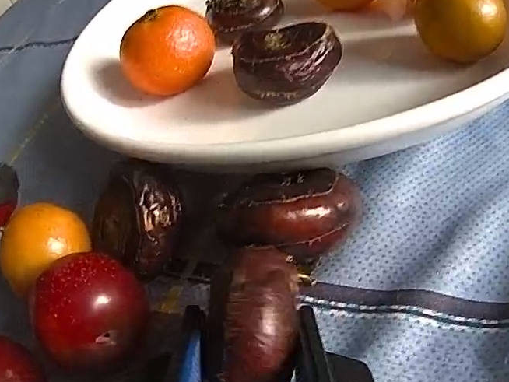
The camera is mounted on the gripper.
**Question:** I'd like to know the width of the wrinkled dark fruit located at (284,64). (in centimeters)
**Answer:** 4.3 cm

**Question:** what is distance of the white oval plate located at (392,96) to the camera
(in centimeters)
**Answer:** 17.5 cm

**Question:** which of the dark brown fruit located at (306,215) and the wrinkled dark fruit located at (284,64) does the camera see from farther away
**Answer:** the wrinkled dark fruit

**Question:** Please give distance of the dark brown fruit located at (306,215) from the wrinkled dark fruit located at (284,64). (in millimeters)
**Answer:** 74 mm

